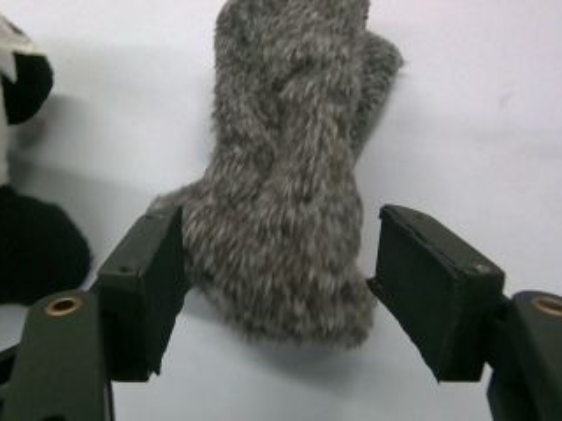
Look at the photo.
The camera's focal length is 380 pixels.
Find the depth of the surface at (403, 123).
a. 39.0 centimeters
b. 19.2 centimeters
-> b. 19.2 centimeters
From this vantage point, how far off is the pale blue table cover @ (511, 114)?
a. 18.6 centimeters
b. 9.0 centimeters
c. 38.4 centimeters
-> a. 18.6 centimeters
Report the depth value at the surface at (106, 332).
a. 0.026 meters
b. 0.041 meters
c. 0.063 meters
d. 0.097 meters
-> c. 0.063 meters
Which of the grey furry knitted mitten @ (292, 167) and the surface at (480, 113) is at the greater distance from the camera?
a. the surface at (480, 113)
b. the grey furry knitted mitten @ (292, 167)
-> a. the surface at (480, 113)
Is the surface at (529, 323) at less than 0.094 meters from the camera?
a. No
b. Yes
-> b. Yes
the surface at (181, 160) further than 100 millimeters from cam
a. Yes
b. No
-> a. Yes
